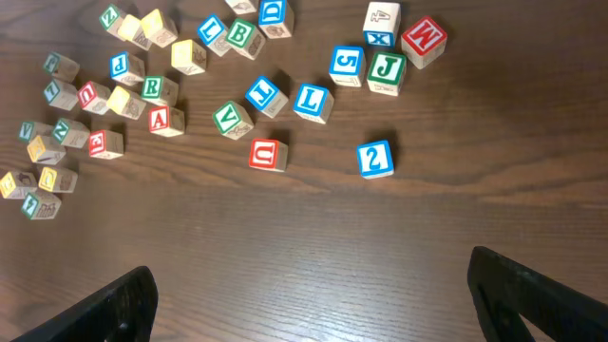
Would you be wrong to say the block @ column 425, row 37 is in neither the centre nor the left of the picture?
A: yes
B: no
B

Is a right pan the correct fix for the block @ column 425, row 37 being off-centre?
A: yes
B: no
A

